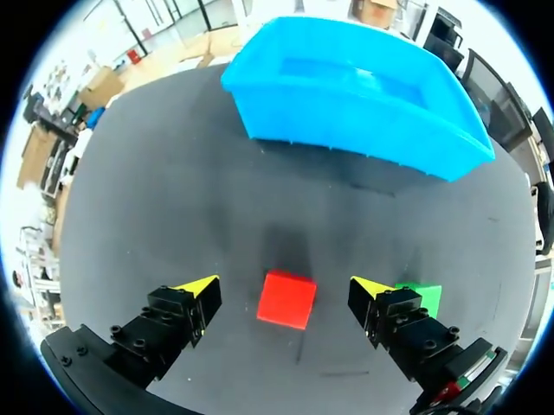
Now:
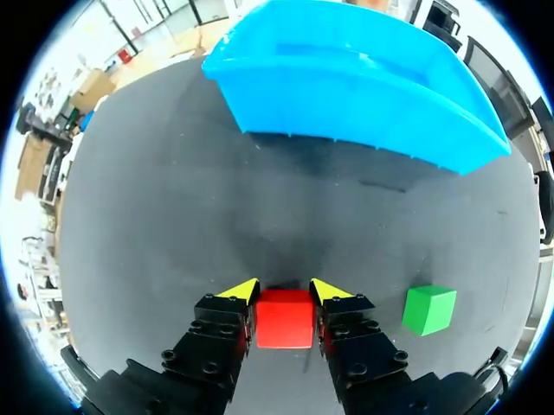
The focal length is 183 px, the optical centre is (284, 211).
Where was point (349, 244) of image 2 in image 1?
[340, 240]
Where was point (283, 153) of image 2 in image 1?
[284, 159]
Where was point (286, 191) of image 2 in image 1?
[286, 192]
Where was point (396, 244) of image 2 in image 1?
[383, 242]
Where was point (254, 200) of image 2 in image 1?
[257, 198]
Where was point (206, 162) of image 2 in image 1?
[215, 163]
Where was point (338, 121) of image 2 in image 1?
[333, 132]
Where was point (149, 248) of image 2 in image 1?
[157, 239]
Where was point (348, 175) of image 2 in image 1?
[341, 179]
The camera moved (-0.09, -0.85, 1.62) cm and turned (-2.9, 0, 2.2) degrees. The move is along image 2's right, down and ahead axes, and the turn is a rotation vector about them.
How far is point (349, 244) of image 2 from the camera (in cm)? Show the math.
Match in image 1: (340, 240)
Lens distortion: small
Without the rotation = (340, 240) rotated by (2.9, 0, -2.2) degrees = (341, 228)
Disparity in y = 228 - 244 = -16 px
Pixels from centre = 228 - 211 = 17 px
Depth = (focal length × move down - pixels from centre × move ahead) / disparity = (183 × (-0.85) - 17 × 1.62) / (-16) = (-155.55 - 27.54) / (-16) = -183.09 / (-16) = 11.4 cm
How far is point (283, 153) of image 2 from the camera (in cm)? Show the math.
Match in image 1: (284, 159)
Lens distortion: small
Without the rotation = (284, 159) rotated by (2.9, 0, -2.2) degrees = (282, 149)
Disparity in y = 149 - 153 = -4 px, too small to triangulate
Estimated depth ≈ 12.9 cm
